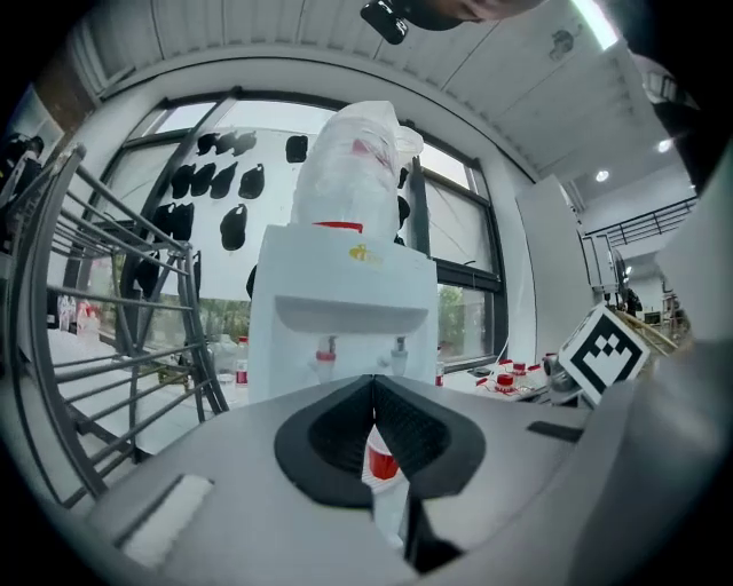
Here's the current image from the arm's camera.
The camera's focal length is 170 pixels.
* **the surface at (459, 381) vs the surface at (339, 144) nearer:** surface at (339, 144)
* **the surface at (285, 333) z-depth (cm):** 22.0
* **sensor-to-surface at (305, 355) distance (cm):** 23.0
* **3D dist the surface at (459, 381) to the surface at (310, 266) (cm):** 100.5
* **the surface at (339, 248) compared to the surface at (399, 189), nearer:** surface at (339, 248)
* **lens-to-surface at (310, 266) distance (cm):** 21.6
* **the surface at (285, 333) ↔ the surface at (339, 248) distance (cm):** 13.9
